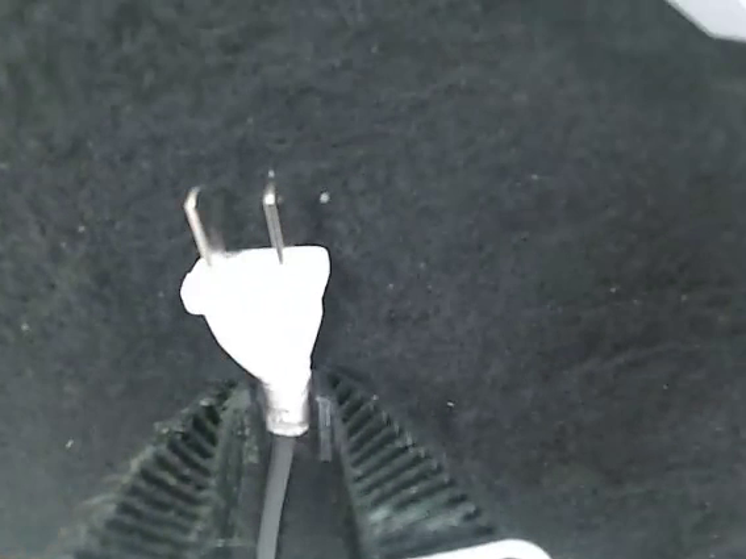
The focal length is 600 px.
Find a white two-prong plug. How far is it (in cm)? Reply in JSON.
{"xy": [257, 296], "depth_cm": 10.4}
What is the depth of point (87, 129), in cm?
9.6
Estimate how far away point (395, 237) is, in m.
0.104
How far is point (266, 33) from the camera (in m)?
0.090
